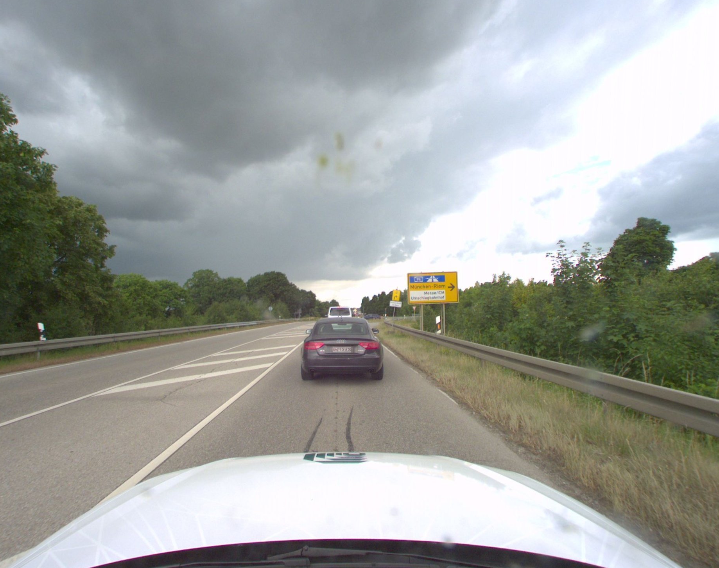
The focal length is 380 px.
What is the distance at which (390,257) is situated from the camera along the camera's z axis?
1863 cm

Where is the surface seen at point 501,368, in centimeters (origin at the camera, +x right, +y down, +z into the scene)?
(313, 188, 864)

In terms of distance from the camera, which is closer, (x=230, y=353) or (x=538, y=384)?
(x=538, y=384)

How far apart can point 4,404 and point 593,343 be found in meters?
11.2

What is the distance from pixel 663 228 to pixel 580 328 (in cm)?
2252

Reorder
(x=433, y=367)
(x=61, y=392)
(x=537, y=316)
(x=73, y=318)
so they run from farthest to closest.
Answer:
(x=73, y=318), (x=537, y=316), (x=433, y=367), (x=61, y=392)

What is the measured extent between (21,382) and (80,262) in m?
12.9

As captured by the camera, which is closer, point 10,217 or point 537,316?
point 537,316

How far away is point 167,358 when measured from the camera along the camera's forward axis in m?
12.3

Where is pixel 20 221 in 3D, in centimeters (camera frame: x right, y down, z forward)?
(-1075, -194, 1132)

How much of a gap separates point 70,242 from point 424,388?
23.5m

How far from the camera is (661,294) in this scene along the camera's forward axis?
17.2 meters

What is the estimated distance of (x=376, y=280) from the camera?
18762 millimetres

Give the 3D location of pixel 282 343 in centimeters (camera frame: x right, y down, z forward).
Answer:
(-396, 297, 1877)

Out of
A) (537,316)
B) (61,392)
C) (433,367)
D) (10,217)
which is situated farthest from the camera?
(10,217)

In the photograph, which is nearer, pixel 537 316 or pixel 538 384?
pixel 538 384

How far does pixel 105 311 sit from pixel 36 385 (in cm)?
1371

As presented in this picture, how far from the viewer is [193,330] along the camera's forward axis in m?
23.4

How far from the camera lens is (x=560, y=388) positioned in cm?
557

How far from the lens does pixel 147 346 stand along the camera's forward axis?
16508 mm

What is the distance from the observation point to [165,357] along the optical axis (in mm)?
12659

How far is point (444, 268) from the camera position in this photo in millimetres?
19094

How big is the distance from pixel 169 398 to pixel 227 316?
31.2 metres
